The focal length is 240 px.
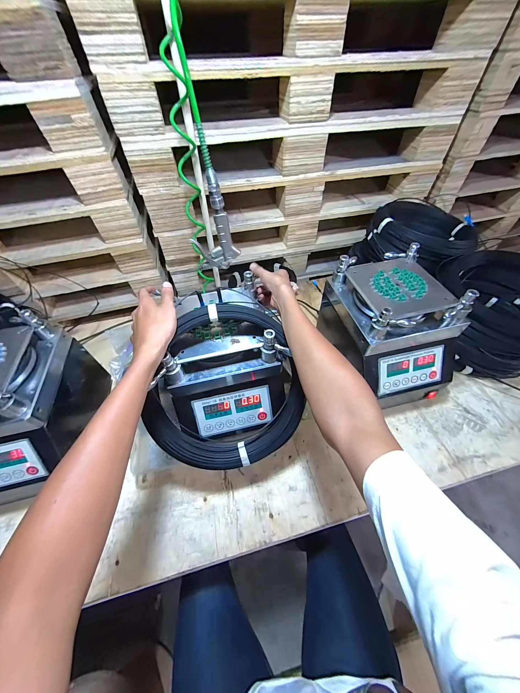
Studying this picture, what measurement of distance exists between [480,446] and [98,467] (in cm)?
77.3

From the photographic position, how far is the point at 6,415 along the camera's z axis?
0.39m

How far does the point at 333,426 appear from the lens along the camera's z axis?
293mm

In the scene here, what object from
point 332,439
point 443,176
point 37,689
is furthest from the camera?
point 443,176

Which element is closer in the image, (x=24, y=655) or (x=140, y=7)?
(x=24, y=655)

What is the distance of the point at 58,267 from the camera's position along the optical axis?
925 millimetres

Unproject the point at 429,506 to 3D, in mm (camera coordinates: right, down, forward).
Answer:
(148, 139, 210)

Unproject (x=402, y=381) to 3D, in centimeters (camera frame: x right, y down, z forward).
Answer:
(31.9, 7.7, 53.7)

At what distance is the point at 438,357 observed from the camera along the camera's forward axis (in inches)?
20.88

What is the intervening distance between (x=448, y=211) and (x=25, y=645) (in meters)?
1.50

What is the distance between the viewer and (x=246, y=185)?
0.77 metres

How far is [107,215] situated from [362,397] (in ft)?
2.87

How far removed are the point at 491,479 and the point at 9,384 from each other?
1.91 meters

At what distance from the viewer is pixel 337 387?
1.012 feet

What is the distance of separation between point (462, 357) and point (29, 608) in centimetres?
86.4

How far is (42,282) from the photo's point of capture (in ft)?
2.86

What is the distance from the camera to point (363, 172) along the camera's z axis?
81.6 cm

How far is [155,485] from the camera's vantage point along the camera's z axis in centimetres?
54.0

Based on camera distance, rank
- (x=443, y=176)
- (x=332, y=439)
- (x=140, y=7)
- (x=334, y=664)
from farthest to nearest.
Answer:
(x=443, y=176) > (x=140, y=7) > (x=334, y=664) > (x=332, y=439)

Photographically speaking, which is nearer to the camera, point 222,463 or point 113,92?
point 222,463

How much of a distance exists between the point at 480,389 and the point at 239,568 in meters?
1.17

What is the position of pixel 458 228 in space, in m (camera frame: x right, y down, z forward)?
(0.695, -0.415, 0.844)

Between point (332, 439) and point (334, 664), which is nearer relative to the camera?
point (332, 439)
